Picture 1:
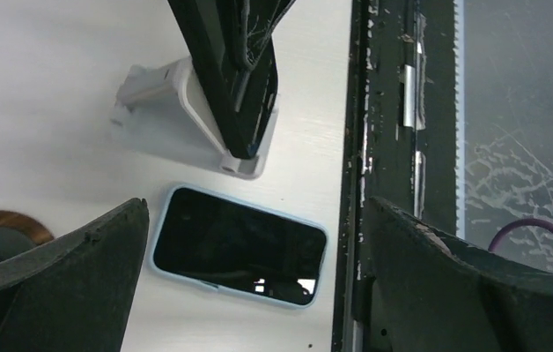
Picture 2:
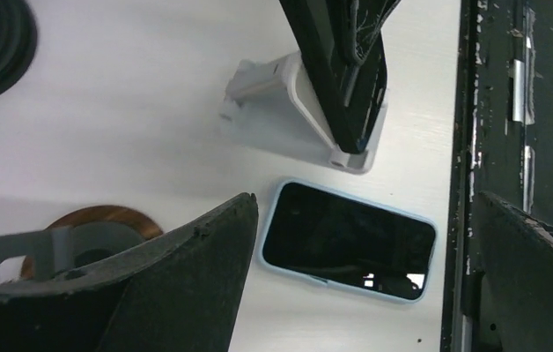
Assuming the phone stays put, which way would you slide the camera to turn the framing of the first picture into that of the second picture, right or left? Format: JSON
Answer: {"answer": "left"}
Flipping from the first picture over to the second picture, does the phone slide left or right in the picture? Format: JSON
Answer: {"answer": "right"}
